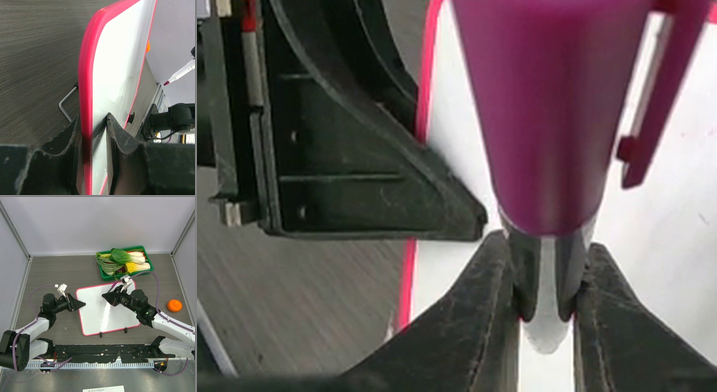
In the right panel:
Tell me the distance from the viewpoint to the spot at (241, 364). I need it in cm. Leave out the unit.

53.7

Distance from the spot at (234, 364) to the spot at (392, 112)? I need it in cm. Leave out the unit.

30.2

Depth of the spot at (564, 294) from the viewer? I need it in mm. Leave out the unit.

114

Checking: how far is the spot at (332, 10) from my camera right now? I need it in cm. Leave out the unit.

30.1

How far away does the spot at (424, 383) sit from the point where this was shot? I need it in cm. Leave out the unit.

7.9

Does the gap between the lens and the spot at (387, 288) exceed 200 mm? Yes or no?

Yes

